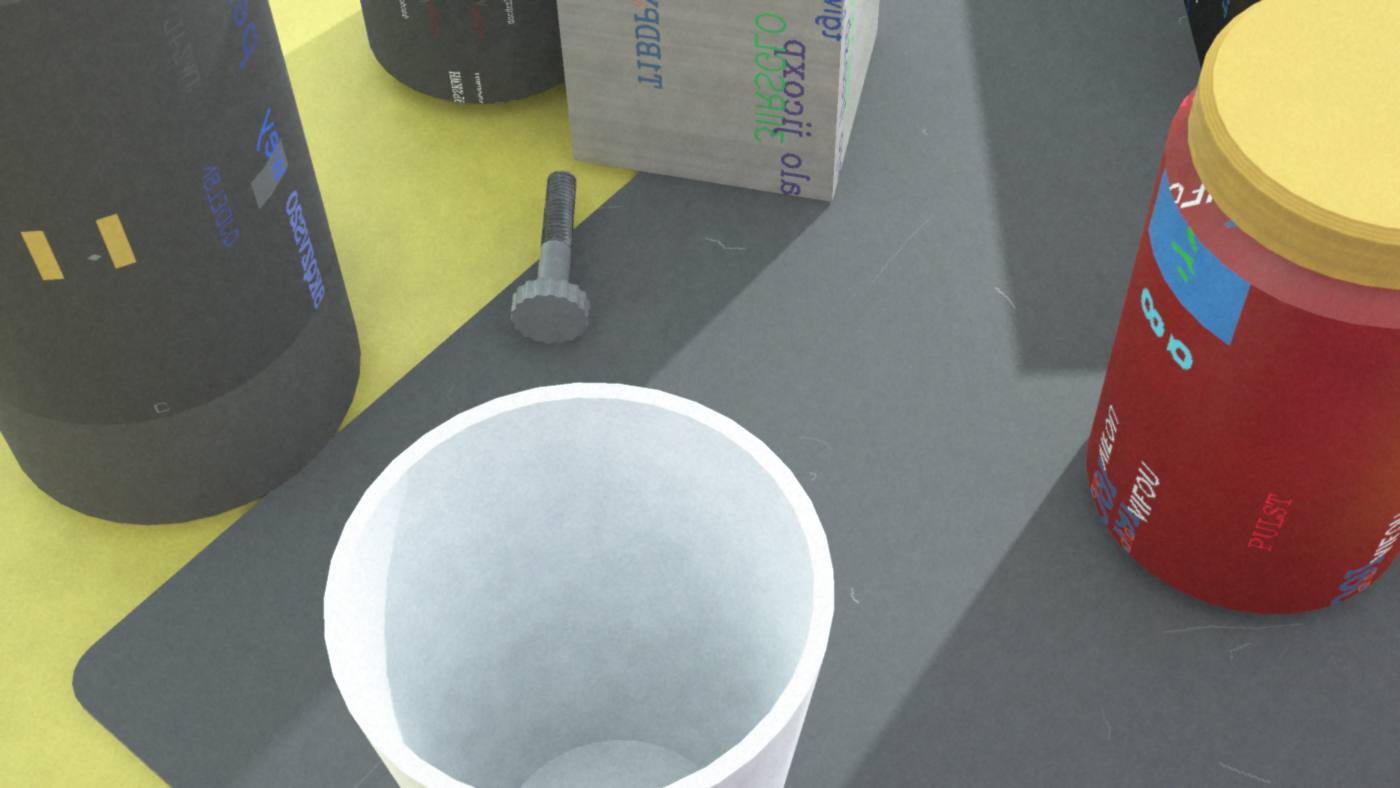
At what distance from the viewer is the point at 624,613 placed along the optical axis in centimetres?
35.5

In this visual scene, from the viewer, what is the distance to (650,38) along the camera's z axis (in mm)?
452

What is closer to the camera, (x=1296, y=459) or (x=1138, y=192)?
(x=1296, y=459)

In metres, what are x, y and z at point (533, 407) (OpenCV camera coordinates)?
(-0.028, 0.002, 0.311)

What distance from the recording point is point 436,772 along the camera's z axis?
0.269 metres

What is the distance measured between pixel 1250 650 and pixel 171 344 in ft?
0.792

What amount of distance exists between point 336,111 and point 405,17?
4.1cm

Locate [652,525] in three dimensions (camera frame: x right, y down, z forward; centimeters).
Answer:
(-0.9, 2.4, 33.3)

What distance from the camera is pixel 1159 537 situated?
0.396 metres

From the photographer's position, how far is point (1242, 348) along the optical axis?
1.115 ft

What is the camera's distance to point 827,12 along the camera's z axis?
17.02 inches

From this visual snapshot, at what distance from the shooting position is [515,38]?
0.488m

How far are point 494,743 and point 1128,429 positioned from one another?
148 mm

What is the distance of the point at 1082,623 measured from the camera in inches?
16.01

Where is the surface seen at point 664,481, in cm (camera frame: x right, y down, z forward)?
(-0.6, 1.5, 32.3)

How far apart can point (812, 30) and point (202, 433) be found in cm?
17.1

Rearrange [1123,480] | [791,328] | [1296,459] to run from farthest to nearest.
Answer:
1. [791,328]
2. [1123,480]
3. [1296,459]

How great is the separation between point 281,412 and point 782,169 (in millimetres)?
146

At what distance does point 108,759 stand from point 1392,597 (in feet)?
0.935

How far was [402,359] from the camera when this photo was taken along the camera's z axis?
1.504 feet

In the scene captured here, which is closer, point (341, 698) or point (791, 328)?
point (341, 698)

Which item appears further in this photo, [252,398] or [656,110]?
[656,110]

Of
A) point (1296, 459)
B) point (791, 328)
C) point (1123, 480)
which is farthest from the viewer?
point (791, 328)
